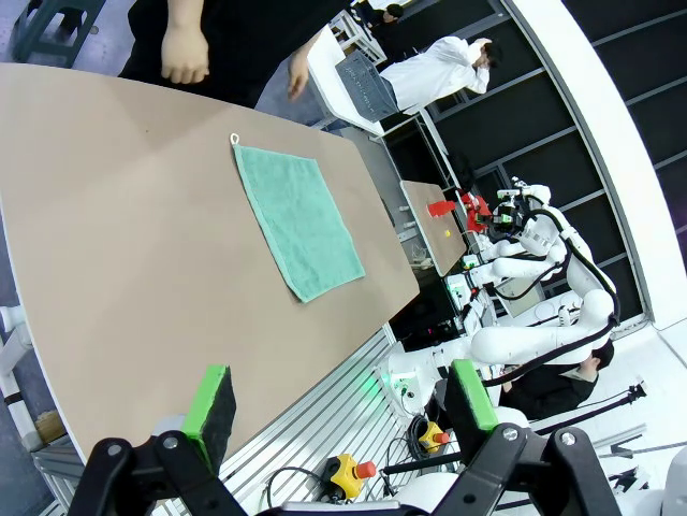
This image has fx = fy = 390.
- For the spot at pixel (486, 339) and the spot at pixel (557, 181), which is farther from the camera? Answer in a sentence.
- The farther one is the spot at pixel (557, 181).
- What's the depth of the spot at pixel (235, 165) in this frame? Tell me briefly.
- 700 mm from the camera.
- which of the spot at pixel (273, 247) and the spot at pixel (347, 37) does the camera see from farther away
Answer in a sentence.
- I'd go with the spot at pixel (347, 37).
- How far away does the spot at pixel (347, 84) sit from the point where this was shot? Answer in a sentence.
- I'd say 1645 mm.
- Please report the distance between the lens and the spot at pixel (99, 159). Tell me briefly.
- Roughly 438 mm from the viewpoint.
